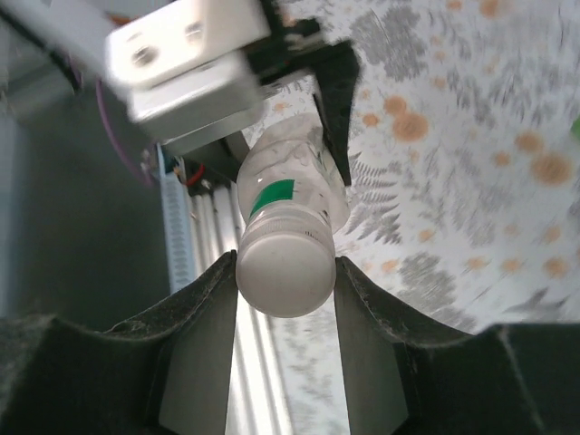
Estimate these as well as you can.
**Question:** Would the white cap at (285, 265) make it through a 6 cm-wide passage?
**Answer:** Yes.

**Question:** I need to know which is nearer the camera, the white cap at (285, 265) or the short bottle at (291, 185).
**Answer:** The white cap.

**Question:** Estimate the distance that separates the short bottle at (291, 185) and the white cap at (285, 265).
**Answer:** 5.3 cm.

